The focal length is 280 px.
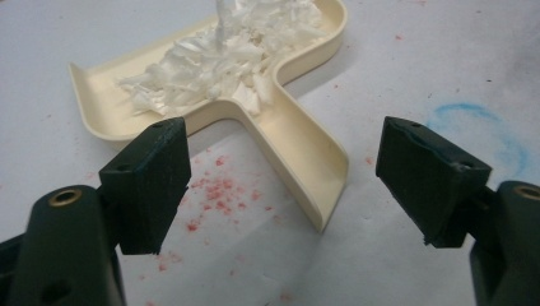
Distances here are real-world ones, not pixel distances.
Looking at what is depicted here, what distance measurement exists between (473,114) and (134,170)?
0.547 ft

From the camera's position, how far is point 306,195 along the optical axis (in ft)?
0.416

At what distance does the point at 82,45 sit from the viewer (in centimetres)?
22.7

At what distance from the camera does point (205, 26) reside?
220mm

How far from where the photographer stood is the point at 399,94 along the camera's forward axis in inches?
6.37

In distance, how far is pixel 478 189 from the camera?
7.1 centimetres

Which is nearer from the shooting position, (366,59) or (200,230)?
(200,230)

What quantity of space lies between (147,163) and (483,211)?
0.088m

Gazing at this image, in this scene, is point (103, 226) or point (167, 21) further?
point (167, 21)

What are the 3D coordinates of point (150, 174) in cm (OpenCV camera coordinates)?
(-3.3, 0.6, 7.7)

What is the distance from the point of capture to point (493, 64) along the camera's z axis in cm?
16.5

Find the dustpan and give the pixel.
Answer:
(306, 147)

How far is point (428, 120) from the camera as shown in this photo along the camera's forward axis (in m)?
0.150

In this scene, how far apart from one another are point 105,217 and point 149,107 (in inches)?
4.46

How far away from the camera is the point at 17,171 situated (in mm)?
166

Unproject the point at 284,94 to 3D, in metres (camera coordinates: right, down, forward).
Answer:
(0.008, -0.031, 0.149)

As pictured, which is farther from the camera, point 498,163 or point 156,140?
point 498,163

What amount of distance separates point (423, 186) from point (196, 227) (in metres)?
0.099
